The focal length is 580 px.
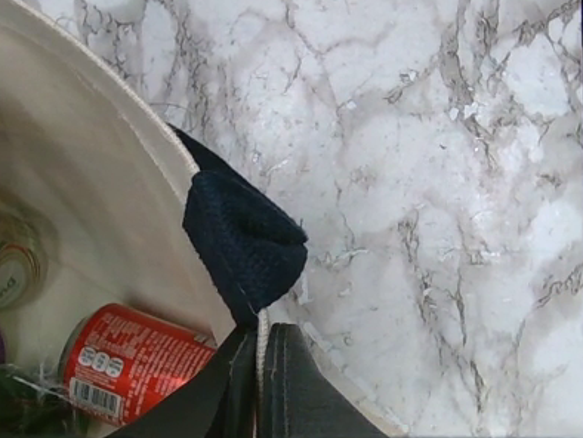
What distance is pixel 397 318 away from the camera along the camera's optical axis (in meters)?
0.357

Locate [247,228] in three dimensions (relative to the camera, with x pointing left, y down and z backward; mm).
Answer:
(10, 2, -134)

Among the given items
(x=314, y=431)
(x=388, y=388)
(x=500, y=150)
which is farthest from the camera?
(x=500, y=150)

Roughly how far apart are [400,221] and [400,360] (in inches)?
3.46

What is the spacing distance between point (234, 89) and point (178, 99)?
4.0 cm

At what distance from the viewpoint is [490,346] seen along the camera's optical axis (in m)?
0.348

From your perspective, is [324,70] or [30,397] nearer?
[30,397]

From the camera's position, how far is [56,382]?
0.321m

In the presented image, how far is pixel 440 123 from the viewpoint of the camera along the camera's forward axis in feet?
1.270

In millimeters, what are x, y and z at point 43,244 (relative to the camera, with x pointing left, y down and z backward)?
(148, 16, -346)

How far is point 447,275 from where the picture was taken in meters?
0.361

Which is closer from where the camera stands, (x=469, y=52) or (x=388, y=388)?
(x=388, y=388)

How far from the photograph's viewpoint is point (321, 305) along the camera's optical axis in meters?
0.364

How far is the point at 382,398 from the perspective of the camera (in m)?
0.346

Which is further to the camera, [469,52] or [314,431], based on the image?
[469,52]

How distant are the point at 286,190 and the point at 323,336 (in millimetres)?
99

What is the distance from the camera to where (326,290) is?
366mm

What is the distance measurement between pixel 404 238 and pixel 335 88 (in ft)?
0.373

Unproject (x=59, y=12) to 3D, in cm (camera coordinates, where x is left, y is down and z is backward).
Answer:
(17.0, -15.0, -43.6)

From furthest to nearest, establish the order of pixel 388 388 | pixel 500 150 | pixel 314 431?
pixel 500 150 → pixel 388 388 → pixel 314 431

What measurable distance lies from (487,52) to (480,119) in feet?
0.157

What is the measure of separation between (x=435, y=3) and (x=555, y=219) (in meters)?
0.168

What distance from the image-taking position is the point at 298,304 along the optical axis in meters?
0.365
